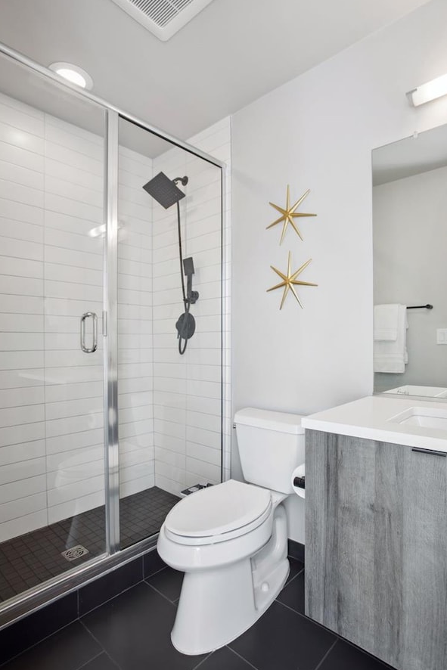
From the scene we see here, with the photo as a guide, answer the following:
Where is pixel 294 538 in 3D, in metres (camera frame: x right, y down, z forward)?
(0.36, 1.03, 1.86)

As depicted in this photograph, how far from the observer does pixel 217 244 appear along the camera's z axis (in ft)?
7.37

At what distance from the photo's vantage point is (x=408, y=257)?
1.54 m

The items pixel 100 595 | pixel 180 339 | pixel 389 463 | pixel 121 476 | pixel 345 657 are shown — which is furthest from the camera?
pixel 180 339

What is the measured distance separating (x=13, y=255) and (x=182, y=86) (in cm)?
126

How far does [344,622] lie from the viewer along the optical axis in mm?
1133

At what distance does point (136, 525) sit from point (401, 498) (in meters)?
1.33

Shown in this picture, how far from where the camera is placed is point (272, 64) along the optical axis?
180 cm

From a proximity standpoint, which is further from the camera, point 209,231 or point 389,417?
point 209,231

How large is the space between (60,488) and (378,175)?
2.02m

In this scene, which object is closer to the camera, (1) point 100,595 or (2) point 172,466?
(1) point 100,595

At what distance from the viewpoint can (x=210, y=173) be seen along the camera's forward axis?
2.21 metres

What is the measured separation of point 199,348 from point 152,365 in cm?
29

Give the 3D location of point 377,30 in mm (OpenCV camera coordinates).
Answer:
(668, -1323, 1575)

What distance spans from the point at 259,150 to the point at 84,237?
1087 millimetres

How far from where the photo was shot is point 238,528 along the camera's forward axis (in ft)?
4.34

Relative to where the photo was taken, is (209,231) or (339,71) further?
(209,231)

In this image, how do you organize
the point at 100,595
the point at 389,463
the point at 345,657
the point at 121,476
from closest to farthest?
the point at 389,463
the point at 345,657
the point at 100,595
the point at 121,476

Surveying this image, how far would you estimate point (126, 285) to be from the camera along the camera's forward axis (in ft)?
6.28

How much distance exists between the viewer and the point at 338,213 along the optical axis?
5.61 feet

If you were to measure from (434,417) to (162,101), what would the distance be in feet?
6.95

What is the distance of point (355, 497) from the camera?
1099 mm

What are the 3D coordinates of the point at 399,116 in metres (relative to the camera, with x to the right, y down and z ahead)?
(0.74, -0.92, 1.53)
